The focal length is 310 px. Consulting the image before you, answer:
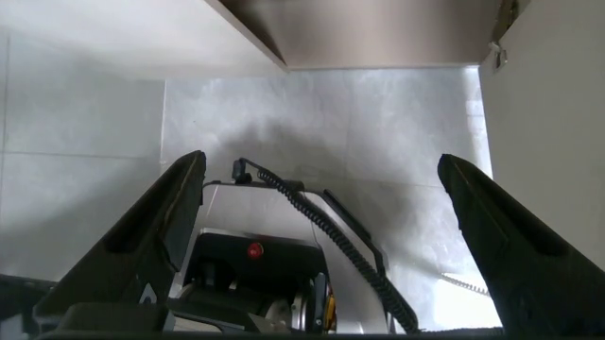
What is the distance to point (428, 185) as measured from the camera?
0.724 m

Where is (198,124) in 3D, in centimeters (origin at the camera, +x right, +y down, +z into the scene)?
(-29.8, -13.3, 90.9)

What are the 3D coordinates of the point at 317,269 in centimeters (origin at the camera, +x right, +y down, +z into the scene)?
(3.1, 18.1, 56.2)

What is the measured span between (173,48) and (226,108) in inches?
12.30

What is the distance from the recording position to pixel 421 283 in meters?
0.731

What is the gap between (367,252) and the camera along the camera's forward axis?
20.80 inches

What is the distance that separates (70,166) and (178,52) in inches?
14.73

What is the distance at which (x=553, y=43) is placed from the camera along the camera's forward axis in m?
0.333

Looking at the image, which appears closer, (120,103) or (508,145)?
(508,145)

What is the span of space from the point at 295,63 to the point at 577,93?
0.494 m

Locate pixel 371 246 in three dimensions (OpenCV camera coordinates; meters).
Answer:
(0.124, 0.134, 0.536)

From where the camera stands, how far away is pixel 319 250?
1.817ft

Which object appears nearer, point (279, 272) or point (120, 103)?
point (279, 272)

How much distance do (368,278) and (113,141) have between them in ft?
2.290

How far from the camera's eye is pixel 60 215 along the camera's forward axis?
27.09 inches

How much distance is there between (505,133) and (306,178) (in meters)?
0.454

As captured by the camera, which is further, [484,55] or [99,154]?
[99,154]

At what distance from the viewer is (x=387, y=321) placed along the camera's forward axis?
0.529 metres

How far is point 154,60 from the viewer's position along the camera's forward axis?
2.123 ft

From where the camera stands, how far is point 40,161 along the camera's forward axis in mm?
638

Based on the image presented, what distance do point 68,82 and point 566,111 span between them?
0.866 metres
